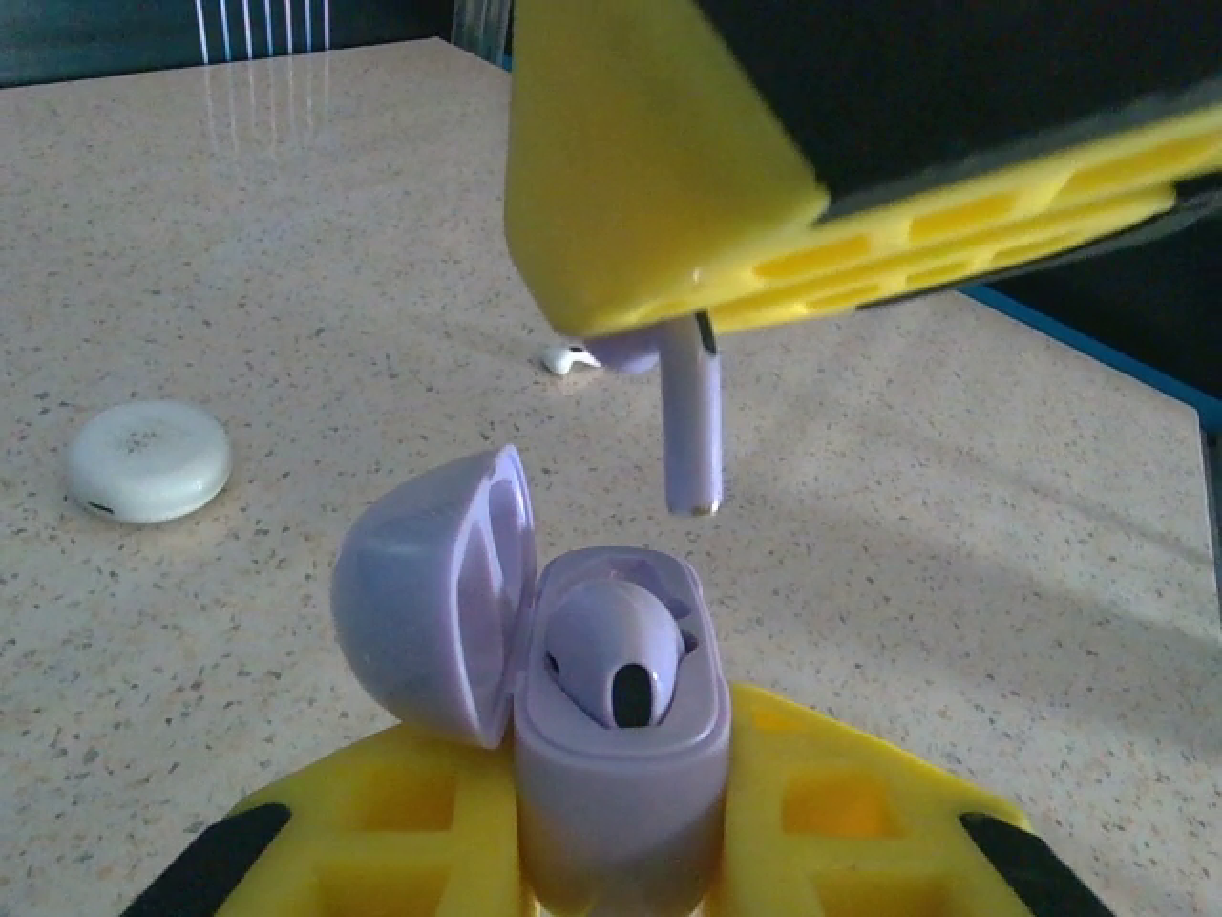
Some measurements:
width of the whitish earbud located at column 613, row 644? (in centimetres) Number only.
1.3
Range to the small lavender plastic charging case located at column 440, row 606? (in centimetres) Number only.
6.1
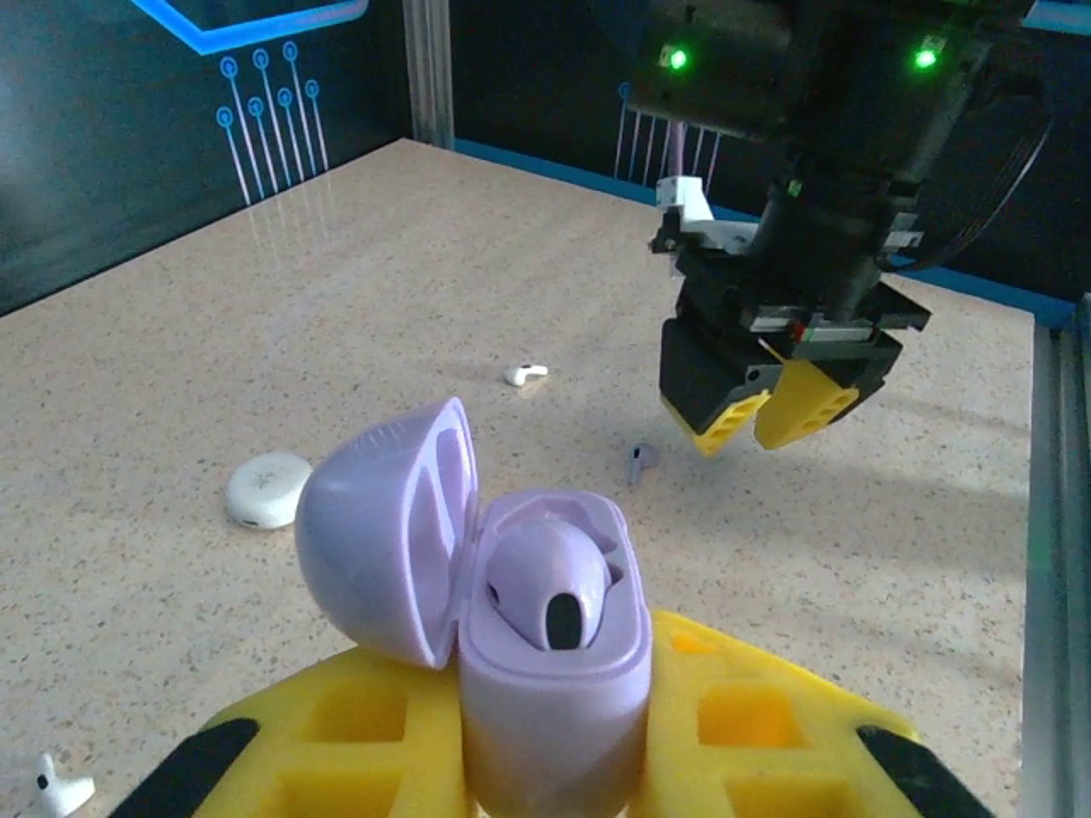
Range to the lavender plastic charging case located at column 396, row 544? (in centimetres) Number only.
5.9
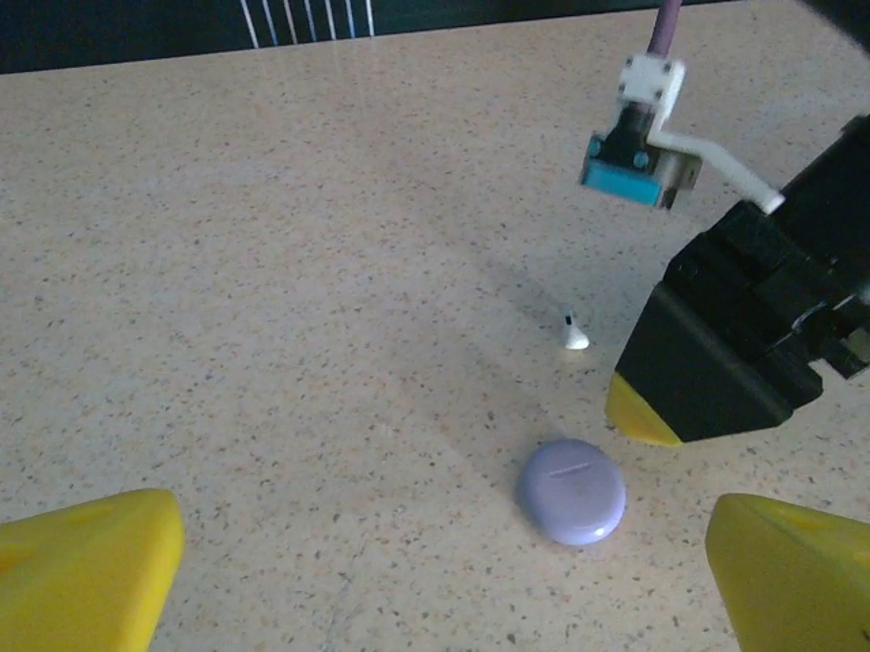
Range to the small lavender plastic charging case located at column 572, row 488? (in centimetres) Number only.
24.4
